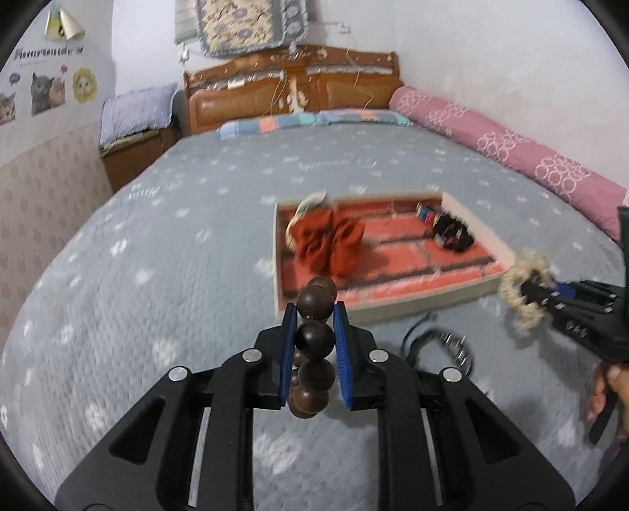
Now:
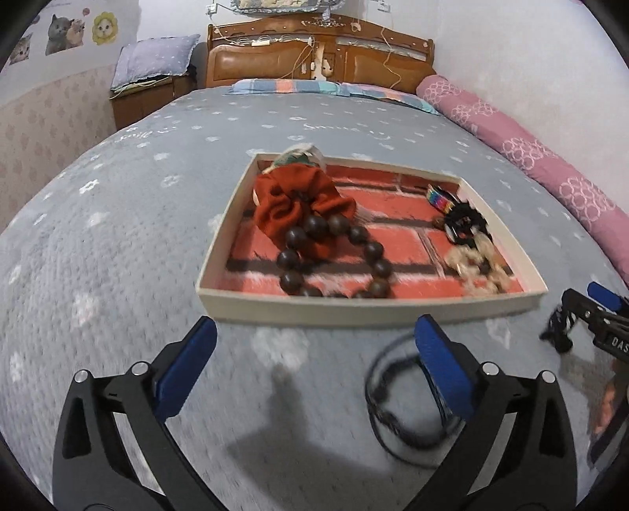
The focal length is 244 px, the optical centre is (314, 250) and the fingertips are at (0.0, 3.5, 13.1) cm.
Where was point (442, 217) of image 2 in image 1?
[431, 229]
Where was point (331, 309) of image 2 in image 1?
[367, 311]
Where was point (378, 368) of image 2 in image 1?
[407, 344]
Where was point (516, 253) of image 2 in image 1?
[495, 244]
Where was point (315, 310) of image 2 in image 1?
[358, 312]
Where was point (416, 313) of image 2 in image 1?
[424, 303]
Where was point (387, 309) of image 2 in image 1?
[404, 304]
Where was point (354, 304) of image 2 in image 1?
[381, 304]
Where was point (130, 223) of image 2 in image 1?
[183, 275]
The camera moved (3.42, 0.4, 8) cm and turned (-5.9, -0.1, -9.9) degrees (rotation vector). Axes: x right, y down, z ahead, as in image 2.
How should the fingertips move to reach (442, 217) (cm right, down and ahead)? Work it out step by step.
In image 1: (431, 229)
Lens distortion: too large to triangulate
Estimated depth ≈ 27.6 cm
Right of the camera ≈ 16.2 cm
Down from the camera ≈ -4.2 cm
From the fingertips = (right, down, depth) − fingertips = (16.2, -4.2, 27.6) − (0.0, 3.5, 13.1) = (16.2, -7.7, 14.5) cm
Would the fingertips close on that exact spot? no
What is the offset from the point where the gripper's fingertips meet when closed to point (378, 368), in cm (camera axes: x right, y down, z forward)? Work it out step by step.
In image 1: (407, 344)
Lens distortion: too large to triangulate
Estimated depth ≈ 14.9 cm
Right of the camera ≈ 4.4 cm
Down from the camera ≈ 8.1 cm
From the fingertips = (right, down, depth) − fingertips = (4.4, 8.1, 14.9) − (0.0, 3.5, 13.1) = (4.4, 4.6, 1.8) cm
Would the fingertips close on that exact spot? no
